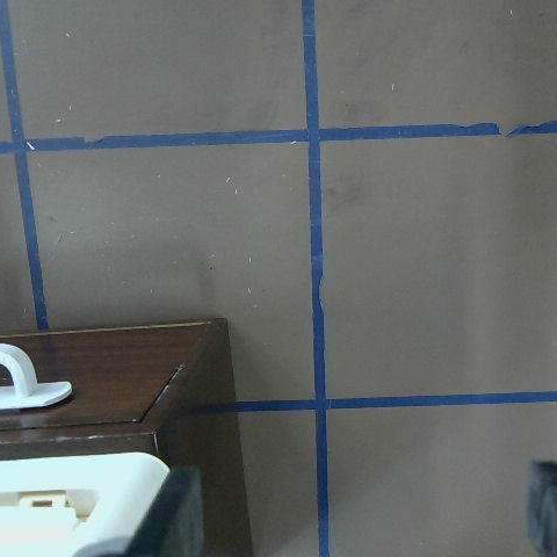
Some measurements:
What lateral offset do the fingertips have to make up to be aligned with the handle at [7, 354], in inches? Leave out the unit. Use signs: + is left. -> +8.3
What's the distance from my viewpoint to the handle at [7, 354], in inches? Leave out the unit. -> 13.4
